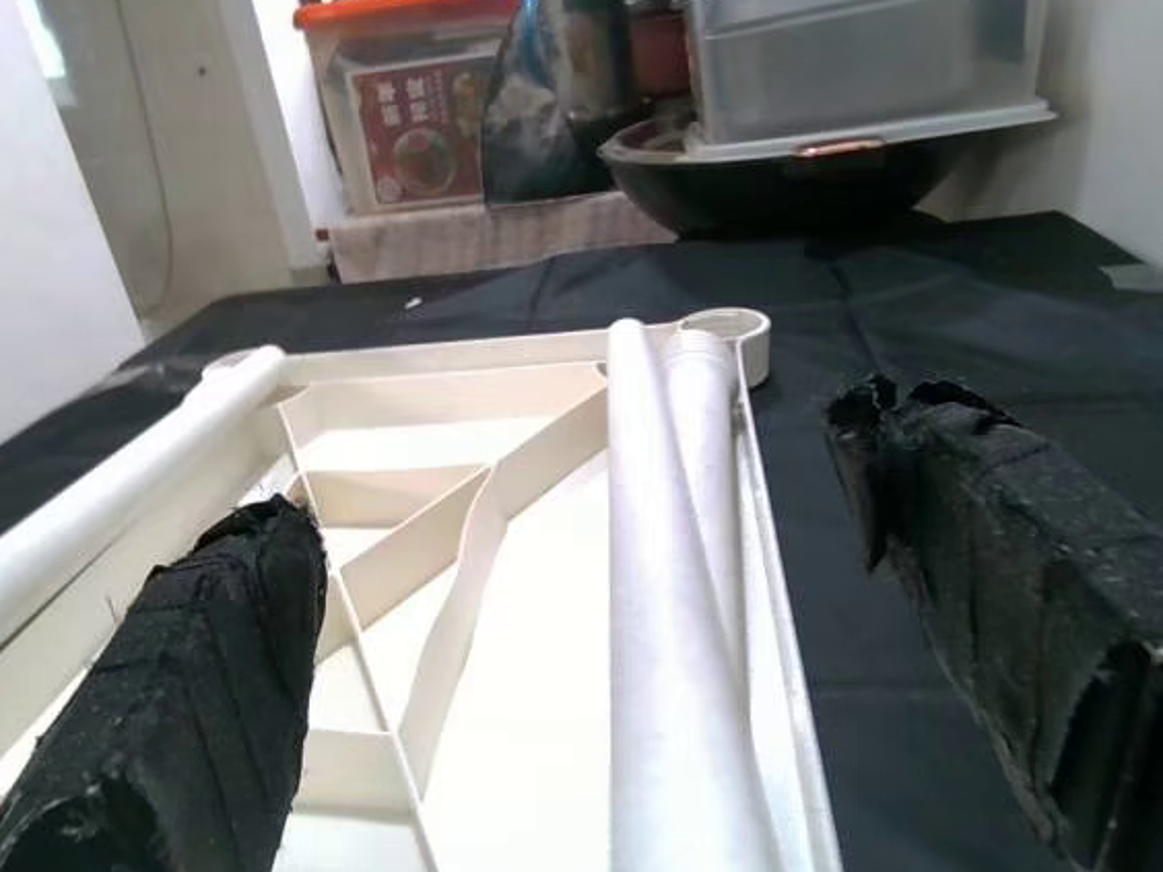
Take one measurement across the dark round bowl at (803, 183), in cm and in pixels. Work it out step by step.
Physical span ≈ 28.6 cm
Opposite edges: (616, 175), (931, 190)
Apparent span = √((931 − 616)² + (190 − 175)²) = 315 px
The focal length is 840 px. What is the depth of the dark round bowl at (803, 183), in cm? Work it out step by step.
Distance from the camera = focal length × physical span / apparent span = 840 × 28.6 / 315 = 76.3 cm
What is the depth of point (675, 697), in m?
0.198
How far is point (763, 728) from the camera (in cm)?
22.7
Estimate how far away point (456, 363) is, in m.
0.526
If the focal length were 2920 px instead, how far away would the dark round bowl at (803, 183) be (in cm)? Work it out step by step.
Distance from the camera = focal length × physical span / apparent span = 2920 × 28.6 / 315 = 265.1 cm
